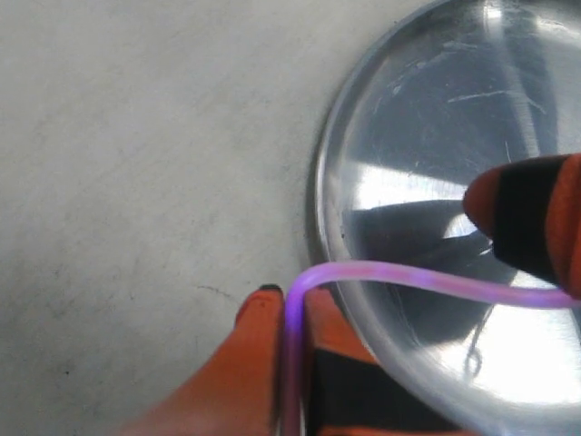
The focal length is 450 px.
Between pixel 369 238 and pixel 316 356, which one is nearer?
pixel 316 356

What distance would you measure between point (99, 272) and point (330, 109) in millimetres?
149

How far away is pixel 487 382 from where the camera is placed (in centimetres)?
23.6

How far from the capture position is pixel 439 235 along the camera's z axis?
248mm

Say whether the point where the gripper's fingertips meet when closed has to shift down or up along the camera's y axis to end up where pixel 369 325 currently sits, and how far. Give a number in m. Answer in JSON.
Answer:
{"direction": "down", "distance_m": 0.033}

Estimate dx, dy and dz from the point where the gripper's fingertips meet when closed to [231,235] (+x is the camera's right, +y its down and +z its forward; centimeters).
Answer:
(-3.2, -1.2, 11.4)

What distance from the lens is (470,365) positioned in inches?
9.31

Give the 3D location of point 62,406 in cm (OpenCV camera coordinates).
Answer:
(-10.7, 9.8, 21.2)

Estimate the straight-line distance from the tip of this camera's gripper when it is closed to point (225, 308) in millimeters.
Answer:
115

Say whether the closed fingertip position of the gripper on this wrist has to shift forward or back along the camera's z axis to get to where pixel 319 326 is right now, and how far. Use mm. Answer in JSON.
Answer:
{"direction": "back", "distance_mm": 28}

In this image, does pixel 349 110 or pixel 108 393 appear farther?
pixel 349 110

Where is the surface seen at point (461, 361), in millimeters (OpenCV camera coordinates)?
(90, 86, 236)

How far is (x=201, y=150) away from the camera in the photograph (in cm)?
24.0

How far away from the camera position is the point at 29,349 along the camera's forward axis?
0.705ft

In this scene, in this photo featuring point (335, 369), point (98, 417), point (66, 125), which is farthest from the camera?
point (66, 125)

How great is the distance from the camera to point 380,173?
0.820 ft

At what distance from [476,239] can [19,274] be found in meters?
0.237

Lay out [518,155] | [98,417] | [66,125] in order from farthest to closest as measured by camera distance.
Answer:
[518,155]
[66,125]
[98,417]

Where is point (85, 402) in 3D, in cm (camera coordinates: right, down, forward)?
(-9.6, 9.7, 21.3)

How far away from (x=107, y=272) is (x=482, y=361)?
7.82 inches

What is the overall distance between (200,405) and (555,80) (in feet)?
0.940

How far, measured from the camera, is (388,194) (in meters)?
0.249

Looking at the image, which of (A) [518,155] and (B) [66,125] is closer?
(B) [66,125]

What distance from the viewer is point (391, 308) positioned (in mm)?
237

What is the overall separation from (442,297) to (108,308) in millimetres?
172

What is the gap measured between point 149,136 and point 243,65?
0.066 m

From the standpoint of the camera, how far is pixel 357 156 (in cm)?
24.8
